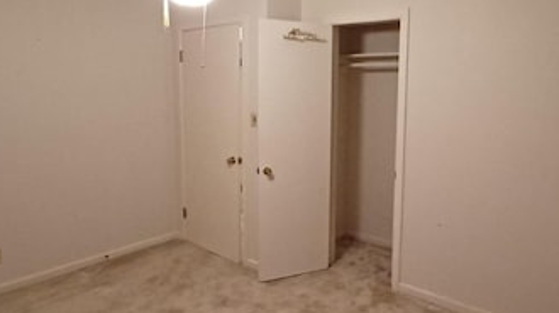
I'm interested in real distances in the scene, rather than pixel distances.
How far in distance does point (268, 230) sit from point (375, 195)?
1.31 metres

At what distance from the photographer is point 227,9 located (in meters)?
3.58

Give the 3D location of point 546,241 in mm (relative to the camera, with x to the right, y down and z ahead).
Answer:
(1609, 508, 2350)

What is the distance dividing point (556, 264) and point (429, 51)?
1.55 m

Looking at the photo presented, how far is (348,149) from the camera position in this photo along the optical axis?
13.9ft

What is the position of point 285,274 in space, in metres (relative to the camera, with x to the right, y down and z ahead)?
(0.07, 0.95, 3.41)

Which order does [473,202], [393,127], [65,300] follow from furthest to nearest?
[393,127], [65,300], [473,202]

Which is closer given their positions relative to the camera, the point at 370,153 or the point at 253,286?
the point at 253,286

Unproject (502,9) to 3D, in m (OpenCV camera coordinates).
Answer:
(1.37, -0.90, 2.37)

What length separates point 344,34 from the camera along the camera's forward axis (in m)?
3.95

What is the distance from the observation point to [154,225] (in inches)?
164

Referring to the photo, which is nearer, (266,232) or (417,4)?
(417,4)

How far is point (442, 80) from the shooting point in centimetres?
269

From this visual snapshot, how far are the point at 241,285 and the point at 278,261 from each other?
331 millimetres

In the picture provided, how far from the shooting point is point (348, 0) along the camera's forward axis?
314 cm

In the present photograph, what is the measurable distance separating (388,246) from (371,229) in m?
0.26

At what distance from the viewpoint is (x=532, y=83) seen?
230cm

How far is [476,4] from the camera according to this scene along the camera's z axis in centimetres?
248

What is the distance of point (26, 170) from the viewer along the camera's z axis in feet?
11.2

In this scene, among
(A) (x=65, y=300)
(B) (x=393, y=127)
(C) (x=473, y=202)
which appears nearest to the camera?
(C) (x=473, y=202)

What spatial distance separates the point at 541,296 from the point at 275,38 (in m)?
2.48

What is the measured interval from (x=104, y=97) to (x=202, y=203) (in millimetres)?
1263
